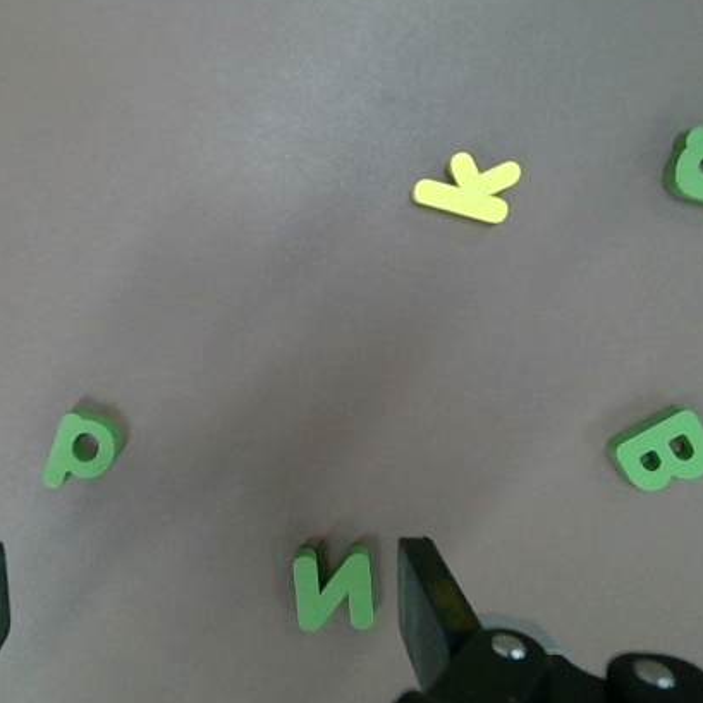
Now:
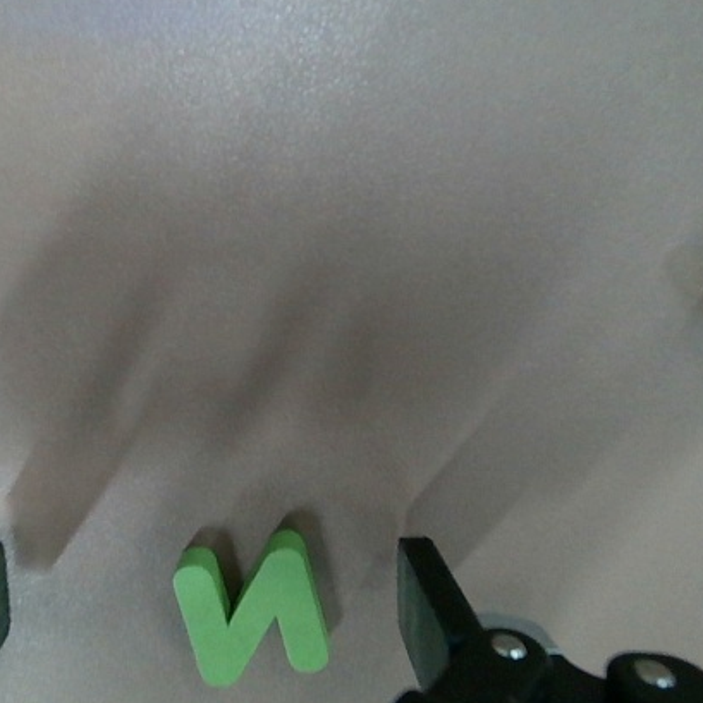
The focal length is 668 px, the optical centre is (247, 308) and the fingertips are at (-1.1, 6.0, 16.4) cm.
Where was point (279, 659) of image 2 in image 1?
[346, 619]
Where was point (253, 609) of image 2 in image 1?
[335, 587]
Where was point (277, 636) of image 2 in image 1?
[346, 605]
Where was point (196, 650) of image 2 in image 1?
[299, 607]
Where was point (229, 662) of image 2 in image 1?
[316, 617]
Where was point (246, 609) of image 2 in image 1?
[331, 586]
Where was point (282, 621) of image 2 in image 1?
[350, 596]
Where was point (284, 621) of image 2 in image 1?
[351, 596]
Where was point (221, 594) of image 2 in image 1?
[318, 575]
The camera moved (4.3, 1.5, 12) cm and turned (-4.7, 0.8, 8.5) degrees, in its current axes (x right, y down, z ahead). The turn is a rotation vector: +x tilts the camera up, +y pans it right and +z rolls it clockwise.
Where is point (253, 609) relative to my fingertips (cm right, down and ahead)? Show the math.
Same point in image 1: (335, 587)
Lens distortion: small
Corrected for the turn = (335, 587) rotated by (4.7, -0.8, -8.5) degrees = (358, 510)
Shift in x = 358 - 253 = 105 px
Pixels from centre = 358 - 247 = 111 px
Depth = (focal length · move right - pixels from centre · move ahead) / shift = (668 · 4.3 - 111 · 12) / 105 = (2872.4 - 1332) / 105 = 1540.4 / 105 = 14.7 cm
Right of the camera = (x - centre x) · depth / focal length = (253 - 247) · 14.7 / 668 = 0.1 cm
Down from the camera = (y - centre y) · depth / focal length = (609 - 308) · 14.7 / 668 = 6.6 cm
From the fingertips = (right, down, depth) - fingertips = (0.1, 6.6, 14.7) - (-1.1, 6.0, 16.4) = (1.2, 0.6, -1.7) cm
Would closing now pinch that exact spot? yes
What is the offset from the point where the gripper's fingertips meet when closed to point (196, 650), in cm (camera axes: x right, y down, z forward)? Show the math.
Same point in image 1: (299, 607)
Lens distortion: small
Corrected for the turn = (299, 607) rotated by (4.7, -0.8, -8.5) degrees = (326, 533)
Shift in x = 326 - 196 = 130 px
Pixels from centre = 326 - 247 = 79 px
Depth = (focal length · move right - pixels from centre · move ahead) / shift = (668 · 4.3 - 79 · 12) / 130 = (2872.4 - 948) / 130 = 1924.4 / 130 = 14.8 cm
Right of the camera = (x - centre x) · depth / focal length = (196 - 247) · 14.8 / 668 = -1.1 cm
Down from the camera = (y - centre y) · depth / focal length = (650 - 308) · 14.8 / 668 = 7.6 cm
From the fingertips = (right, down, depth) - fingertips = (-1.1, 7.6, 14.8) - (-1.1, 6.0, 16.4) = (0.0, 1.6, -1.6) cm
Would closing now pinch that exact spot? maybe
